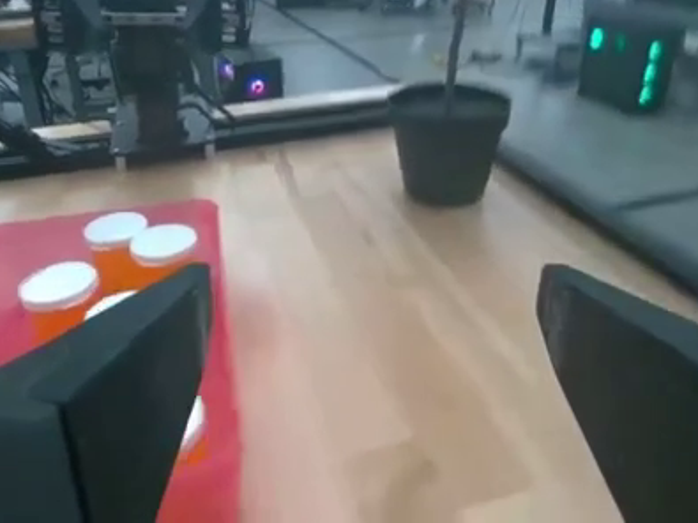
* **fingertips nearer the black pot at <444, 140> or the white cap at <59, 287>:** The white cap
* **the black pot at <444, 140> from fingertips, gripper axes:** Right 9.5 cm / down 7.4 cm / forward 41.4 cm
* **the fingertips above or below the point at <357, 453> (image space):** Above
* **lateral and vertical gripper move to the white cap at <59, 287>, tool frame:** Left 17.6 cm / down 11.5 cm
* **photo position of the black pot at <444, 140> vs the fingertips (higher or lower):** Higher
